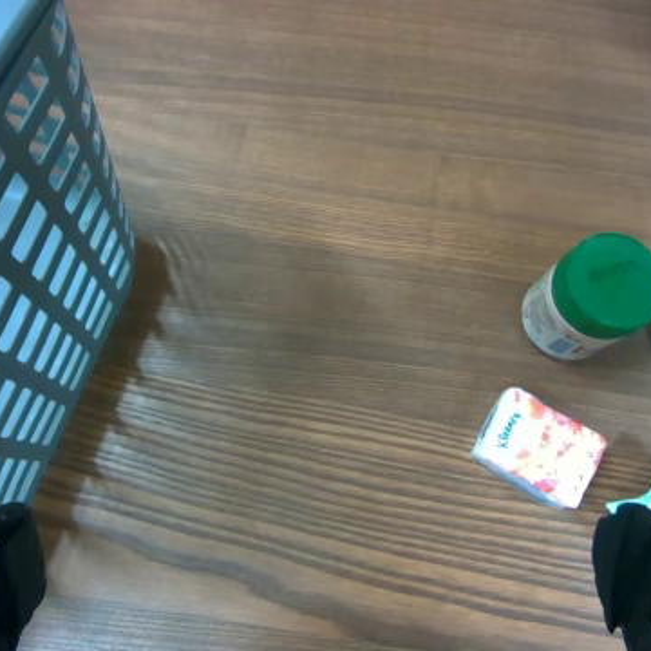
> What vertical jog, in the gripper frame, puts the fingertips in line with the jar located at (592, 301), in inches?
Move 3 in down.
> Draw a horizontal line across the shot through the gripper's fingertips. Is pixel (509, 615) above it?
No.
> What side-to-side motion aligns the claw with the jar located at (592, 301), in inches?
About 7 in right.
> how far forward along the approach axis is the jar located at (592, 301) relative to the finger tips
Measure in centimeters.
Something like 27 cm.
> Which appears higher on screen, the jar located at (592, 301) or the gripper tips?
The jar located at (592, 301) is higher in the frame.
